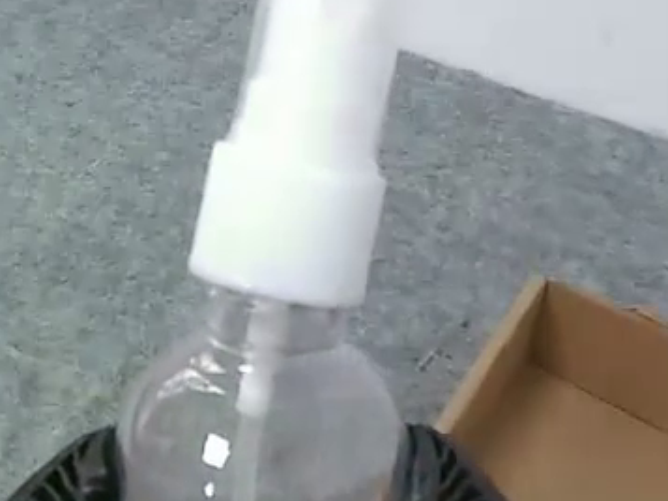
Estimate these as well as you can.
In terms of distance to the camera, which is greater: pixel x=116, y=300 or pixel x=298, y=236? Tell me briefly. Pixel x=116, y=300 is the more distant one.
In this picture, how far from the camera is pixel x=51, y=494? Tell me briefly. Roughly 110 mm from the viewpoint.
distance from camera to pixel x=515, y=457? Tell me briefly. It's roughly 385 mm from the lens.
how far away is pixel x=163, y=245 from the camera in this shot
Tell me briefly. Somewhere near 460 mm.
Pixel x=663, y=352 and pixel x=444, y=12: which one is nearer to the camera? Tell me briefly. Pixel x=663, y=352 sits closer.
